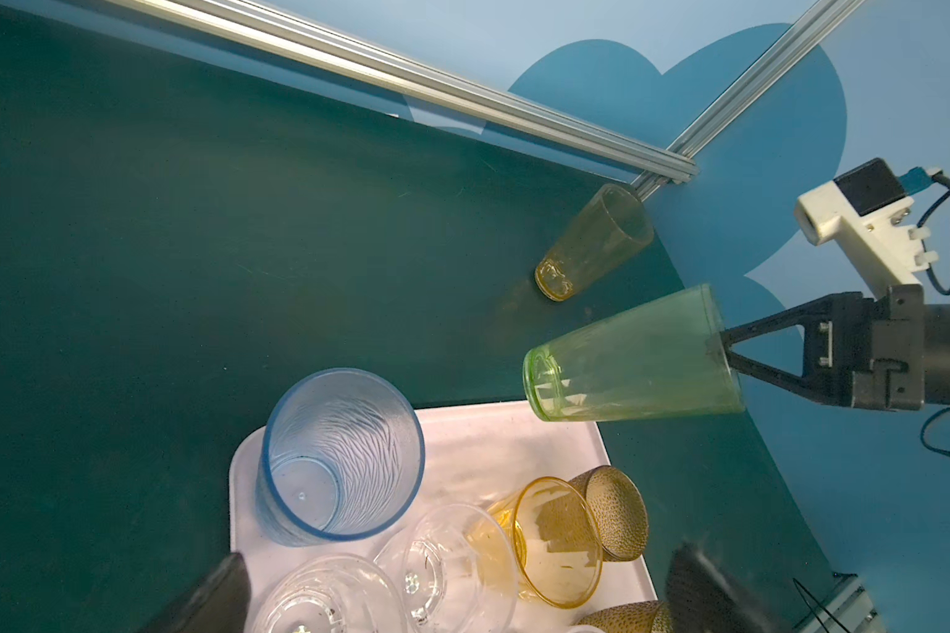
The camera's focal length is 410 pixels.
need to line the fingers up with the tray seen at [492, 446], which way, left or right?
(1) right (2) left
1
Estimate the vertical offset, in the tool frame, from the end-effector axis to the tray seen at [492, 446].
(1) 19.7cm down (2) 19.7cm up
1
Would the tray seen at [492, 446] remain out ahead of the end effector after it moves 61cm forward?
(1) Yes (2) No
2
